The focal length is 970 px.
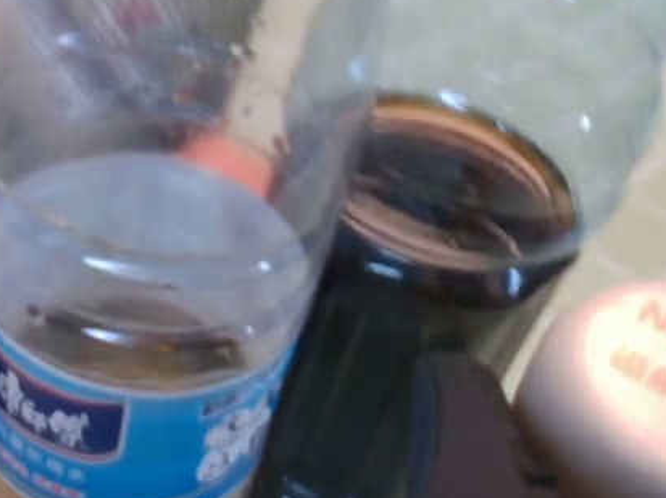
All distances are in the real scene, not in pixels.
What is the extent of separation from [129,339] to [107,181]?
27 mm

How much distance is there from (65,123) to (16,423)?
0.204ft

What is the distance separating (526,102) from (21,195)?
8.4 centimetres

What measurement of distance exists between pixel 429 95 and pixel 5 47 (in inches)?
2.77

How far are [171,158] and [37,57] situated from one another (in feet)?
0.08

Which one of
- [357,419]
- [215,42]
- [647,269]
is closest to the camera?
[215,42]

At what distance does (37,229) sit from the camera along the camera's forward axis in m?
0.15

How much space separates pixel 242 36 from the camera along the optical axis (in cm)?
13.5

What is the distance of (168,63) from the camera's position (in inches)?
5.31

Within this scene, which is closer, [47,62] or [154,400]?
[47,62]

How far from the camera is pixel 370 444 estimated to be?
222 mm

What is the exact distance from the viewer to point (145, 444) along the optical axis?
0.559 ft

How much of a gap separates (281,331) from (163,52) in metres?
0.06

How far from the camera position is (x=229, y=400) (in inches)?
6.78

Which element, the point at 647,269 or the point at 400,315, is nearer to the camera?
the point at 400,315

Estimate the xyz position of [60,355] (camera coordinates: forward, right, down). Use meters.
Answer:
(0.158, -0.045, 0.018)

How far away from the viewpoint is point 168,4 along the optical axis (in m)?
0.13

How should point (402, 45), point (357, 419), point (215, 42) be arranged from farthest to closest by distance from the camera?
point (357, 419), point (402, 45), point (215, 42)

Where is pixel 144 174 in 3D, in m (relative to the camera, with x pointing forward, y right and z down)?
(0.143, -0.028, -0.011)

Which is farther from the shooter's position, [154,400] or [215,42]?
[154,400]

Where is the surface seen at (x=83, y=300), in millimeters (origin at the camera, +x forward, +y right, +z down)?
(153, -40, 8)

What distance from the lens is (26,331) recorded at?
158mm

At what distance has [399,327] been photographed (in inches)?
7.46
